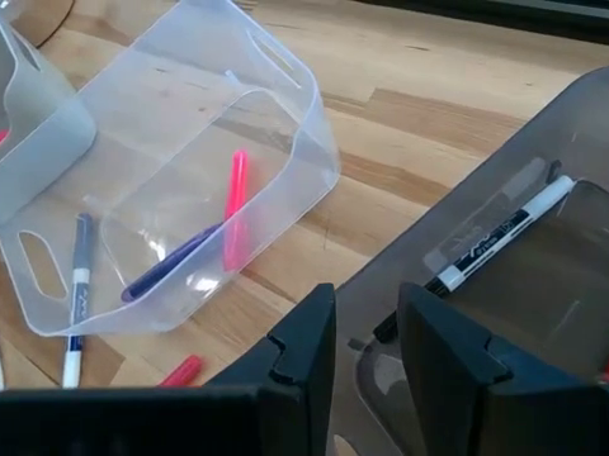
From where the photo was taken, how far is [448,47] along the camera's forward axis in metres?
0.280

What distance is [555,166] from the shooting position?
8.32 inches

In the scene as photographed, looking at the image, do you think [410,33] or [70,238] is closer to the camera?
[410,33]

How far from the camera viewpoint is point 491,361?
2.45 inches

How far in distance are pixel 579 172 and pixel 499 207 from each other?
46mm

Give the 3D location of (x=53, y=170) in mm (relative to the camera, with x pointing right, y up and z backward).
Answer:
(-204, 47, -346)

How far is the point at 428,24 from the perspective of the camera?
0.293 meters

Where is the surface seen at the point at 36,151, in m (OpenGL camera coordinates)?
(-0.186, 0.053, -0.296)

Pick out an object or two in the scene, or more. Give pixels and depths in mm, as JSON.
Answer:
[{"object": "grey bin", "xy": [577, 266], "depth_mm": 205}]

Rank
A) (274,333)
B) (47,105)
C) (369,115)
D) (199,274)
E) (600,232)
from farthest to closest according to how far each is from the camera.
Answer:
(47,105) > (369,115) > (199,274) > (600,232) > (274,333)

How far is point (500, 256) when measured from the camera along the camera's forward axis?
8.68 inches

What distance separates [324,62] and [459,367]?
29.2 centimetres

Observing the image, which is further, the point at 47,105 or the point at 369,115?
the point at 47,105

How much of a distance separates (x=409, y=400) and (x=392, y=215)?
107 mm

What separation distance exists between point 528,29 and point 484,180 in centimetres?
15.7

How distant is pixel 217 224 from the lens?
0.297 meters

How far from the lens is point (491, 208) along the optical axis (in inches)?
8.81

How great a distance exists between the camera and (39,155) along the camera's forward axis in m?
0.307
